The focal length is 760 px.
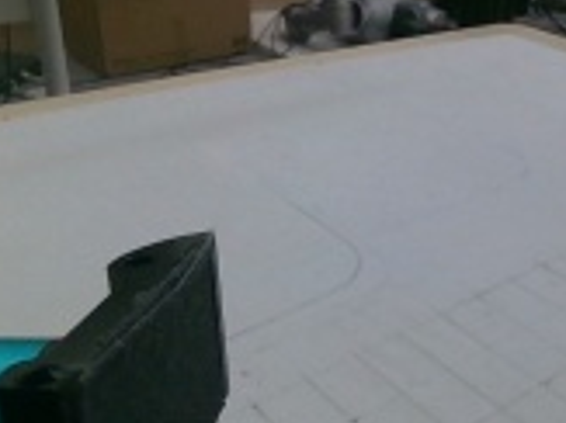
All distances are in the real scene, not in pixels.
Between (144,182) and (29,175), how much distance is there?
2.01 inches

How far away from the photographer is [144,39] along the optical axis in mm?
2499

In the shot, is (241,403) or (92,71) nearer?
(241,403)

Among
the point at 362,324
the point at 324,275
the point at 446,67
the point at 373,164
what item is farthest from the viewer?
the point at 446,67

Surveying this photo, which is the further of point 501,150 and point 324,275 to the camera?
point 501,150

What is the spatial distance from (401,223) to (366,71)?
217 millimetres

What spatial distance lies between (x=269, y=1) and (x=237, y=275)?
2873 mm

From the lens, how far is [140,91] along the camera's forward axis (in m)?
0.475

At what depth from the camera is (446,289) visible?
284 millimetres

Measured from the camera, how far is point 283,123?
43.3 cm

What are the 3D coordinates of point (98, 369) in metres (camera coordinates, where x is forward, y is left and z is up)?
(0.070, 0.016, -0.014)

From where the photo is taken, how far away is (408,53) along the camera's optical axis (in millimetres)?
560

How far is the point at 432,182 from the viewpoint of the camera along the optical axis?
36.6cm

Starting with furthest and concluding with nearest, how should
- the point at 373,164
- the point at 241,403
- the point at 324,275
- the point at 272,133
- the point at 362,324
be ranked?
the point at 272,133 → the point at 373,164 → the point at 324,275 → the point at 362,324 → the point at 241,403

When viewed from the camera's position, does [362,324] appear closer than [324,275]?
Yes

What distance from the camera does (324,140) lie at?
0.411 metres

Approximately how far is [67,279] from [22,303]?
0.019 metres

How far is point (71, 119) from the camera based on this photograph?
43.2 centimetres

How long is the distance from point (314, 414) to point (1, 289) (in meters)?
0.129

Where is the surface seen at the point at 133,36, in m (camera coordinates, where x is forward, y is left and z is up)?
(2.478, 0.442, 0.539)

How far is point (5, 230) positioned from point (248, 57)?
93.90 inches

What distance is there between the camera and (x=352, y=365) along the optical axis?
0.806ft

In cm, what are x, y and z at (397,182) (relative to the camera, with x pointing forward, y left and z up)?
(36.6, -5.7, 1.4)
